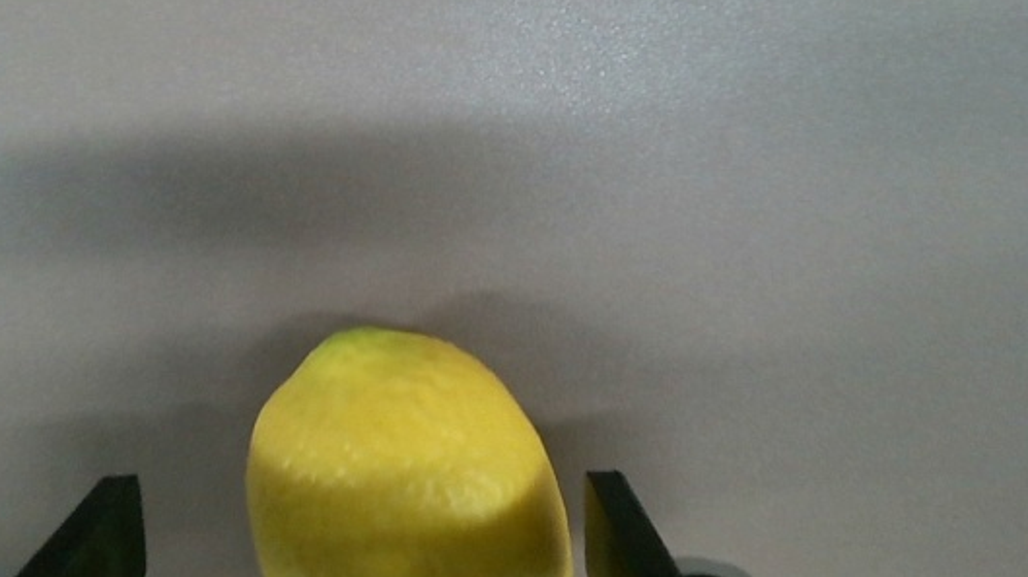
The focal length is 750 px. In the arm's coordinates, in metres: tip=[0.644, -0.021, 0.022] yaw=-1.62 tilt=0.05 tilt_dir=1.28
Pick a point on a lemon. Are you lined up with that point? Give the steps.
Lemon: pixel (412, 509)
Spot straight below the gripper: (365, 484)
Offset right in the picture ≈ 0.011 m
Offset up in the picture ≈ 0.008 m (as if seen from straight overhead; perspective puts the point's pixel below the landing spot)
Picture right, in the arm's axes = (cos(yaw), sin(yaw)) = (cos(-1.62), sin(-1.62)) = (-0.049, -0.999)
Picture up, in the arm's axes = (-sin(yaw), cos(yaw)) = (0.999, -0.049)
Move = offset right × picture right + offset up × picture up = 0.011 × (-0.049, -0.999) + 0.008 × (0.999, -0.049) = (0.007, -0.011) m
Target = tip + move = (0.644, -0.021) + (0.007, -0.011) = (0.651, -0.032) m
Length of the move = √(0.007² + (-0.011)²) = 0.013 m
Lined up (within 0.02 m)? 0.013 < 0.02, so yes
